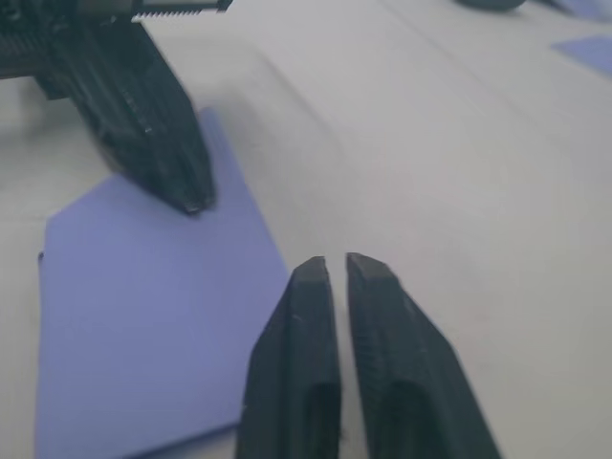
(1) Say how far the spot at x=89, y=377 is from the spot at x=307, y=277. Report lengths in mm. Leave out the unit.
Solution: 59
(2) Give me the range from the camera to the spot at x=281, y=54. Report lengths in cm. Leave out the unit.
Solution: 23.1
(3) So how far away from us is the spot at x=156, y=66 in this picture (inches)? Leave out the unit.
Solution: 5.1
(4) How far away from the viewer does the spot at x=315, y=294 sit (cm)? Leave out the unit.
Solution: 7.5
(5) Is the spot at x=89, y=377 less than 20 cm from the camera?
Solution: yes
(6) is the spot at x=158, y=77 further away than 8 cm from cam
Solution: yes
